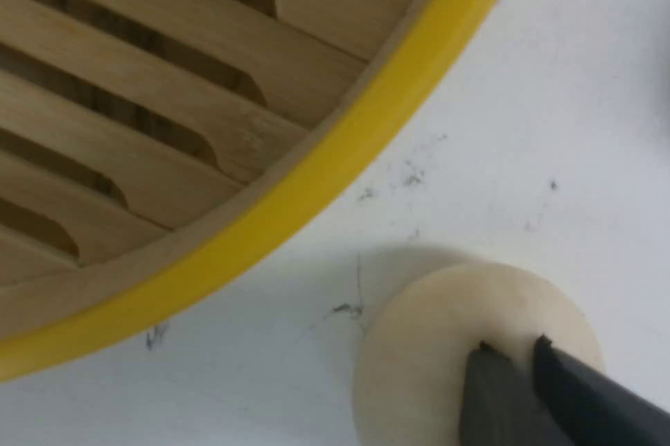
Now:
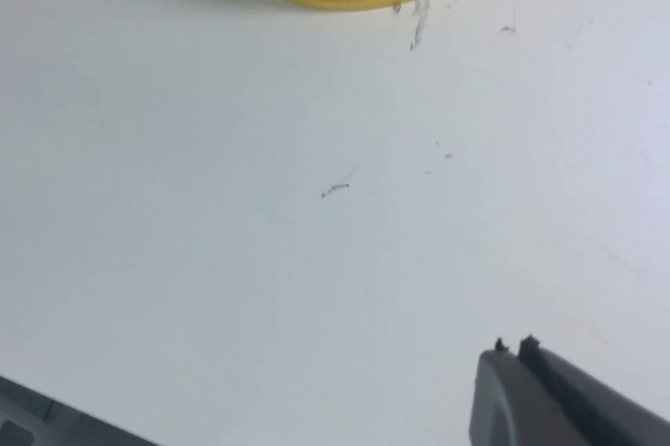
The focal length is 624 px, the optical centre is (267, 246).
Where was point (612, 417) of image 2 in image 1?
on the gripper
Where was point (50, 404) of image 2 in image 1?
out of view
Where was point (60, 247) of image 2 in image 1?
out of view
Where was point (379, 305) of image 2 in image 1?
out of view
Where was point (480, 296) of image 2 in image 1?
out of view
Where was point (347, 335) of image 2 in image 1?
out of view
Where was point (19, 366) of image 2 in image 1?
out of view
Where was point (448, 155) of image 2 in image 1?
out of view
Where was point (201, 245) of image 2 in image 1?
out of view
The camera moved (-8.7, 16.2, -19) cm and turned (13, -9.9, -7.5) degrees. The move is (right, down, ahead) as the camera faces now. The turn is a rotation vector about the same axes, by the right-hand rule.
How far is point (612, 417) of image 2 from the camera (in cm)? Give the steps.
In image 1: it moves with the camera, so can't triangulate
Depth: about 8.6 cm
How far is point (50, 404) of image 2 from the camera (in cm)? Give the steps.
In image 1: out of view, so can't triangulate
Depth: about 44.0 cm
